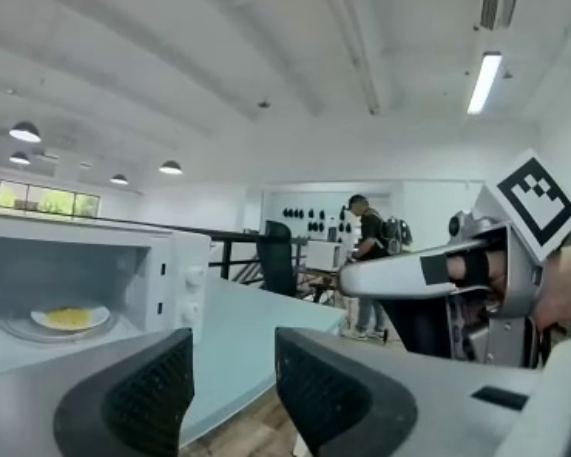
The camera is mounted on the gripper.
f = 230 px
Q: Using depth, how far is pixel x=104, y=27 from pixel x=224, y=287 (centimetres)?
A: 372.4 centimetres.
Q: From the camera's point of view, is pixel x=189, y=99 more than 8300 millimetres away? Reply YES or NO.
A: NO.
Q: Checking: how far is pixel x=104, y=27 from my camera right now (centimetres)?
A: 186.8 centimetres.
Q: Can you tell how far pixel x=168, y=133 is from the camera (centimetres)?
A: 495.6 centimetres.
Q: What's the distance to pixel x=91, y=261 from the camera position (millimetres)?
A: 475 millimetres.
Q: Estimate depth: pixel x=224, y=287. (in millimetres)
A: 1069 millimetres.
